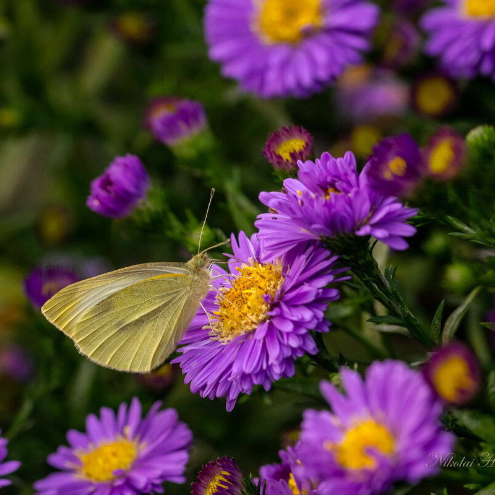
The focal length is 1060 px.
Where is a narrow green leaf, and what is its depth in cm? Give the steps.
Position in the image: (458, 316)
Edges: (443, 343), (478, 286)
Apparent size = sqrt((478 - 443)^2 + (343 - 286)^2) = 67 px
True size ≈ 1.0 cm
Distance from the camera = focal length * true size / apparent size = 1060 * 1.0 / 67 = 15.8 cm
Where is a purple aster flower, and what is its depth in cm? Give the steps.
Position in the image: (257, 318)
Edges: (193, 393), (319, 245)
Apparent size = sqrt((319 - 193)^2 + (393 - 245)^2) = 194 px
True size ≈ 2.9 cm
Distance from the camera = focal length * true size / apparent size = 1060 * 2.9 / 194 = 15.8 cm
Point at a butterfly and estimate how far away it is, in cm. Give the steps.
Position in the image: (132, 311)
Edges: (66, 335), (209, 283)
Apparent size = sqrt((209 - 66)^2 + (335 - 283)^2) = 152 px
True size ≈ 2.6 cm
Distance from the camera = focal length * true size / apparent size = 1060 * 2.6 / 152 = 18.1 cm
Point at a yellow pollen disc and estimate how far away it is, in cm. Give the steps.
Position in the image: (247, 300)
Edges: (218, 339), (278, 259)
Apparent size = sqrt((278 - 218)^2 + (339 - 259)^2) = 100 px
True size ≈ 1.5 cm
Distance from the camera = focal length * true size / apparent size = 1060 * 1.5 / 100 = 15.9 cm
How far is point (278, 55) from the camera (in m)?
0.220
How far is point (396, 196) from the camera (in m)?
0.147
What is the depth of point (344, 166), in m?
0.151
